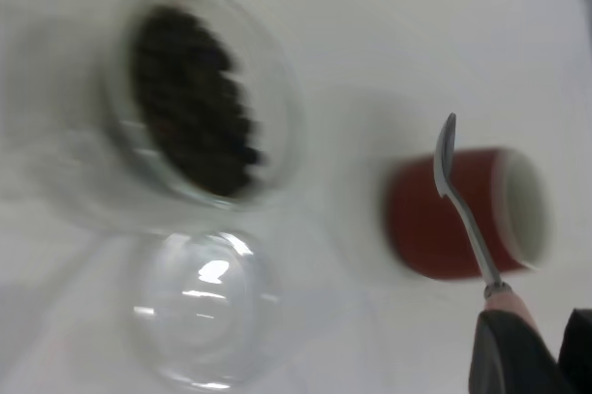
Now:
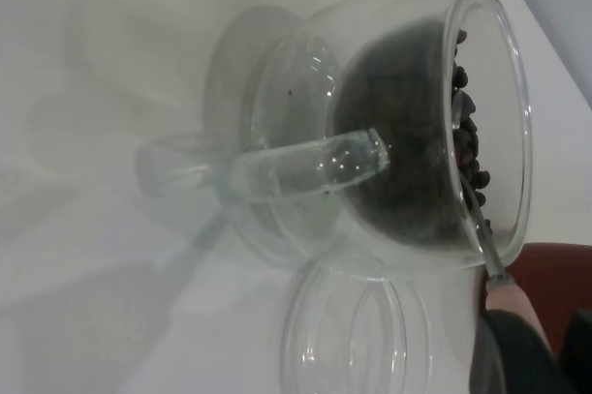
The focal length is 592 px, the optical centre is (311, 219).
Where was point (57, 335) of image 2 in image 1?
out of view
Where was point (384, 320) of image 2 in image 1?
[242, 266]
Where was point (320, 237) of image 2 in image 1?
[141, 215]
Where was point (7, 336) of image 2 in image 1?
out of view
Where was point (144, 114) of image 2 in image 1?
out of view
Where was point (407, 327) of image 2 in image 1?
[276, 264]
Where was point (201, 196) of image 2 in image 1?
out of view
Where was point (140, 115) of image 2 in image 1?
out of view
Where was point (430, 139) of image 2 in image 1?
[129, 142]
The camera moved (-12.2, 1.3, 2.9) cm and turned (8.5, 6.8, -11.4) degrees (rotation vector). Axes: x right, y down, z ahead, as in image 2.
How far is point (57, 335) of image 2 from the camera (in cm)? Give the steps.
Match in image 1: out of view, so can't triangulate
Depth by eye ~ 15.4 cm
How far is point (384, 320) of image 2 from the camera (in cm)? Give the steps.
Match in image 1: (242, 266)
Lens distortion: small
Without the rotation = (242, 266) rotated by (-8.5, -6.8, 11.4) degrees = (150, 335)
Disparity in x = 150 - 384 = -234 px
Pixels from centre = 150 - 311 = -161 px
Depth = (focal length * move right - pixels from centre * move ahead) / disparity = (592 * (-12.2) - (-161) * 2.9) / (-234) = (-7222.4 - (-466.9)) / (-234) = -6755.5 / (-234) = 28.9 cm
